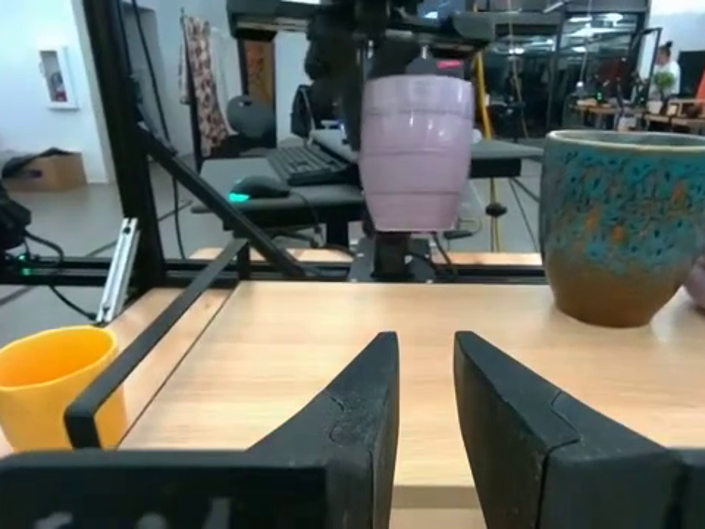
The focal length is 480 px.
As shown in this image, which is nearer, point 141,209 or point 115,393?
point 115,393

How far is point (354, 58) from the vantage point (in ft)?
1.074

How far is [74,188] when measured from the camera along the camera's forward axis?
14.573 feet

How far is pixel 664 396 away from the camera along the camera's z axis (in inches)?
9.01

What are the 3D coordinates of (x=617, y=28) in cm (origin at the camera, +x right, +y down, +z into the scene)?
(240.2, -213.5, 412.0)

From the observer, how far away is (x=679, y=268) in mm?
263

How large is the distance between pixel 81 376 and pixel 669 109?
4716mm

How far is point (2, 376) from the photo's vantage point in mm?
377

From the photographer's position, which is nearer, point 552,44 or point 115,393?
point 115,393

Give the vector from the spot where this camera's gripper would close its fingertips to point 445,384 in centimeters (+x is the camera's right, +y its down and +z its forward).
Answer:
(3.1, 4.3, 13.6)

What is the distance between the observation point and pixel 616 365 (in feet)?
0.835

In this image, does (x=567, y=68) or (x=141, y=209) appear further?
(x=567, y=68)

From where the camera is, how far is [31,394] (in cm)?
34.2

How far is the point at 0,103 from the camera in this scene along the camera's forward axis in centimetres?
428.9

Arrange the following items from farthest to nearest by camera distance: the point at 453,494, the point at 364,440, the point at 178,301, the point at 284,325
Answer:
the point at 284,325, the point at 178,301, the point at 453,494, the point at 364,440

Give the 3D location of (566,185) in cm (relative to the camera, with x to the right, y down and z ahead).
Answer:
(12.3, -4.5, 26.4)

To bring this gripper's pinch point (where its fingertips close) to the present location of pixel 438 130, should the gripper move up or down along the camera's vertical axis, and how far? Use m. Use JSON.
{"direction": "up", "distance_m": 0.110}

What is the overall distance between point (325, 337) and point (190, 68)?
416.5cm

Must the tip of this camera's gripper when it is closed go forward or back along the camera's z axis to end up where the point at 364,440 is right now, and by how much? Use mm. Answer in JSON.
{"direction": "back", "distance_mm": 47}

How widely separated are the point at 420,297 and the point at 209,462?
31.3 centimetres

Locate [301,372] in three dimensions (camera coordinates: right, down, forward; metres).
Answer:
(-0.027, 0.058, 0.258)

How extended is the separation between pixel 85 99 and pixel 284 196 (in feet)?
13.723

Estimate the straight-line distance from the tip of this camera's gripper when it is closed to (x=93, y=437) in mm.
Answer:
138

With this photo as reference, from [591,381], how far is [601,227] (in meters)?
0.085

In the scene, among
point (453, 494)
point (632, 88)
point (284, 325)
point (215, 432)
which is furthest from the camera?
point (632, 88)

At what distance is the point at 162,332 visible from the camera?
232 millimetres

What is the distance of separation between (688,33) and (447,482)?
5.176m
